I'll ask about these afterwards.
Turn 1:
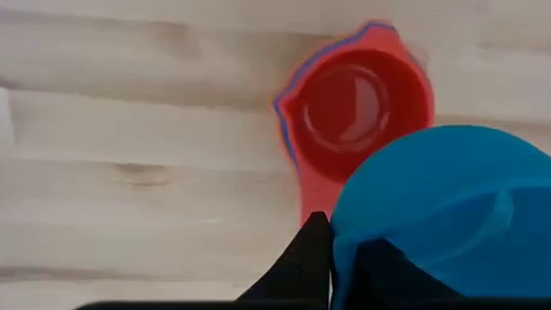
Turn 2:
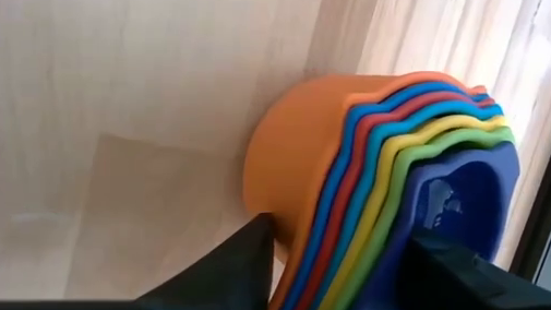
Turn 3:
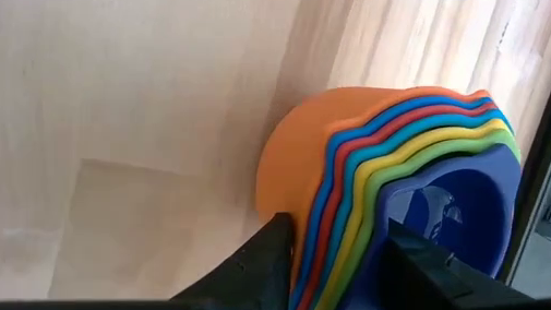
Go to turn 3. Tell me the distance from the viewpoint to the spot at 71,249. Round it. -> Roughly 13cm.
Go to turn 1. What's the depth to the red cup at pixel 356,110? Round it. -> I'd estimate 22cm.
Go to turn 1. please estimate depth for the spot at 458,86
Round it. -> 24cm or so.
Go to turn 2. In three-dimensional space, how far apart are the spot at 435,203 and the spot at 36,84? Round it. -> Straight line: 12cm.
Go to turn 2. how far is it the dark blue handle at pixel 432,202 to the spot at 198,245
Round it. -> Best guess: 9cm.
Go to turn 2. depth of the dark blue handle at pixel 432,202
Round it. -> Somewhere near 10cm.
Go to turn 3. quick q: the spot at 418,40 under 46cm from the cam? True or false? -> true
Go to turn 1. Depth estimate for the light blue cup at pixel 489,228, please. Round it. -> 11cm, roughly.
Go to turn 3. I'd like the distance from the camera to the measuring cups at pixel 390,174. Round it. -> The camera is 9cm from the measuring cups at pixel 390,174.
